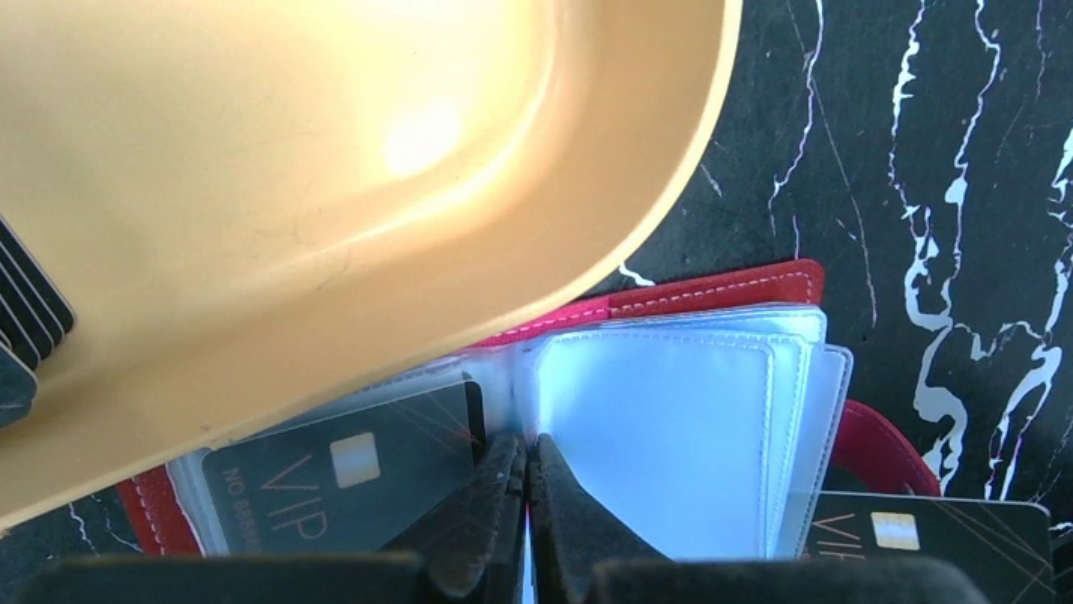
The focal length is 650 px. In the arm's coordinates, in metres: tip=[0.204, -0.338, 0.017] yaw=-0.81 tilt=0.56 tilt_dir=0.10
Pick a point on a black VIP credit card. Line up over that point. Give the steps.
Black VIP credit card: at (983, 534)
Going straight down, the gripper lands at: (524, 443)
Offset right in the image ≈ 0.084 m
Offset up in the image ≈ -0.009 m
Image right, in the arm's axes = (cos(yaw), sin(yaw)) = (cos(-0.81), sin(-0.81)) = (0.689, -0.724)
Image up, in the arm's axes = (-sin(yaw), cos(yaw)) = (0.724, 0.689)
Move = offset right × image right + offset up × image up = 0.084 × (0.689, -0.724) + (-0.009) × (0.724, 0.689) = (0.051, -0.067) m
Target = tip + move = (0.204, -0.338) + (0.051, -0.067) = (0.255, -0.405) m
Length of the move = √(0.051² + (-0.067)²) = 0.084 m
Already lined up (within 0.02 m)? 0.084 ≥ 0.02, so no
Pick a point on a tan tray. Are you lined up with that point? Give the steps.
Tan tray: at (310, 184)
Going straight down, the gripper lands at: (524, 443)
Offset right in the image ≈ -0.040 m
Offset up in the image ≈ 0.061 m
Image right, in the arm's axes = (cos(yaw), sin(yaw)) = (cos(-0.81), sin(-0.81)) = (0.689, -0.724)
Image up, in the arm's axes = (-sin(yaw), cos(yaw)) = (0.724, 0.689)
Move = offset right × image right + offset up × image up = -0.040 × (0.689, -0.724) + 0.061 × (0.724, 0.689) = (0.017, 0.071) m
Target = tip + move = (0.204, -0.338) + (0.017, 0.071) = (0.221, -0.267) m
Length of the move = √(0.017² + 0.071²) = 0.073 m
Lined up (within 0.02 m)? 0.073 ≥ 0.02, so no
